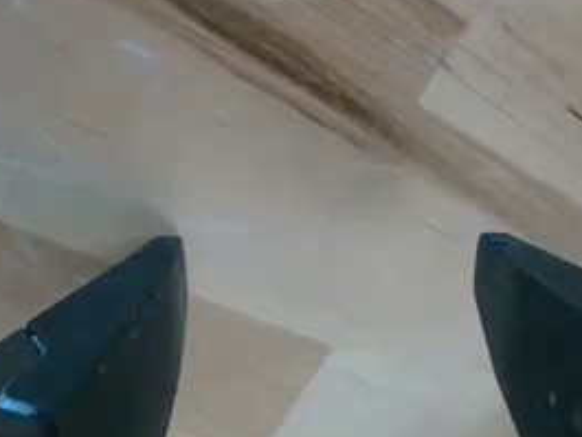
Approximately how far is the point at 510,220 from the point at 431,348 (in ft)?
0.090

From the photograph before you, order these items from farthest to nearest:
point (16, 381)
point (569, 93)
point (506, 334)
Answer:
point (569, 93)
point (506, 334)
point (16, 381)

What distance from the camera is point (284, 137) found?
105mm

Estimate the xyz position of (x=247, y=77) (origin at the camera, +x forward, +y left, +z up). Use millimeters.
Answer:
(99, 6, 20)

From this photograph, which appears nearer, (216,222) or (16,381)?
(16,381)

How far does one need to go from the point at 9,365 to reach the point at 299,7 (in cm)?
5.9

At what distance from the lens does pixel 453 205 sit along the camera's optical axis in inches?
4.78

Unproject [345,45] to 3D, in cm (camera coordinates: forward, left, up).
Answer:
(10.2, -0.8, 2.5)

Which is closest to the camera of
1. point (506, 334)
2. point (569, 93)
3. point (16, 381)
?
point (16, 381)

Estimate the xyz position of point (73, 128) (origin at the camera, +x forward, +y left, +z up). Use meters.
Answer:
(0.093, 0.029, 0.012)

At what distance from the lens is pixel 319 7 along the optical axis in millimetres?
98

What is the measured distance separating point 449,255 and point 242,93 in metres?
0.049

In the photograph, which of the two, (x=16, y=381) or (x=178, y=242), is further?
(x=178, y=242)

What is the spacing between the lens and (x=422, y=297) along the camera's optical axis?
0.419 feet

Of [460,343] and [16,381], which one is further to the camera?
[460,343]

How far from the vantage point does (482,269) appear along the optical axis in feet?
0.348

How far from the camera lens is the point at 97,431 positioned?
0.070 meters

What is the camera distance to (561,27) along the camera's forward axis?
0.114 m

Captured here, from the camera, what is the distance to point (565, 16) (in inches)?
4.47

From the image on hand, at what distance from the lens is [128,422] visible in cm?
7.9

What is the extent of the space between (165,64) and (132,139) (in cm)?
1.1

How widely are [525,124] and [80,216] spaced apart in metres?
0.073
